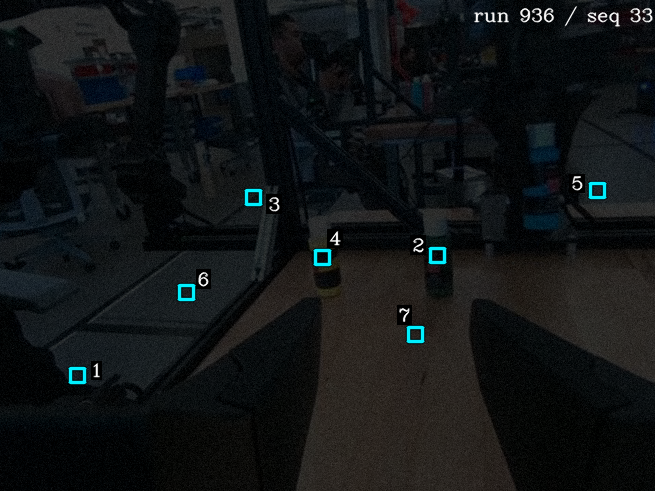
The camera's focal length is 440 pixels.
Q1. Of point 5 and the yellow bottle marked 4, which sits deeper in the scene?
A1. point 5

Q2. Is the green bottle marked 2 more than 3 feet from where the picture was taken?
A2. nope

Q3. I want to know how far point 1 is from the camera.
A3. about 6 feet

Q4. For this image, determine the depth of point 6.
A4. about 8 feet

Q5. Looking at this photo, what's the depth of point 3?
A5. about 13 feet

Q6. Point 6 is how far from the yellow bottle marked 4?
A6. about 7 feet

